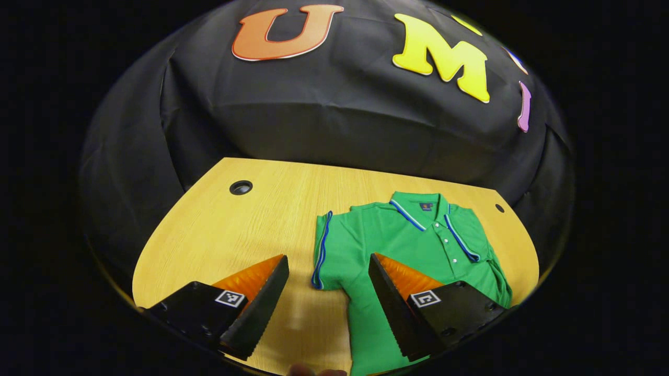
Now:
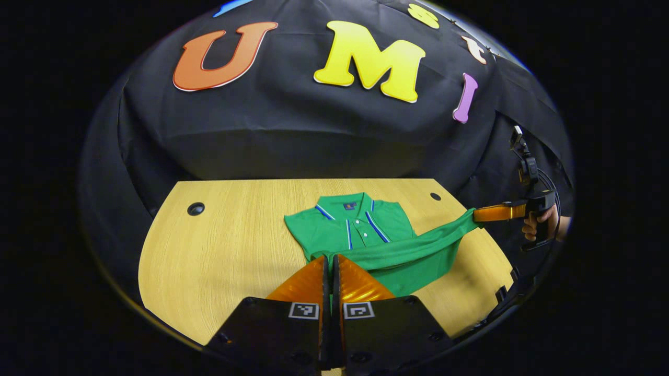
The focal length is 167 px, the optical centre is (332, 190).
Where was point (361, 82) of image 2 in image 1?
[440, 73]
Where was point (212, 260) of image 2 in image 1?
[246, 250]
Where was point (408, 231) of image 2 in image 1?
[484, 241]
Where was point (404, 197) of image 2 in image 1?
[474, 204]
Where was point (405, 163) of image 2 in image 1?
[475, 168]
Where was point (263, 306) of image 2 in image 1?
on the gripper
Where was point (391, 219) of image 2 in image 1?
[468, 226]
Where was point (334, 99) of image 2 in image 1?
[414, 86]
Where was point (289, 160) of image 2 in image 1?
[361, 146]
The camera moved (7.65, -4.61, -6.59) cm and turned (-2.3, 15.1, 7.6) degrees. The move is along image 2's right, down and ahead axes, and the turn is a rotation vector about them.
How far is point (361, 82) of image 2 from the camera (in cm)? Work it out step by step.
Match in image 1: (440, 73)
Lens distortion: too large to triangulate
Depth ~ 37.6 cm
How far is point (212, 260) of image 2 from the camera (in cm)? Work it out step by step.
Match in image 1: (246, 250)
Lens distortion: too large to triangulate
Depth ~ 24.9 cm
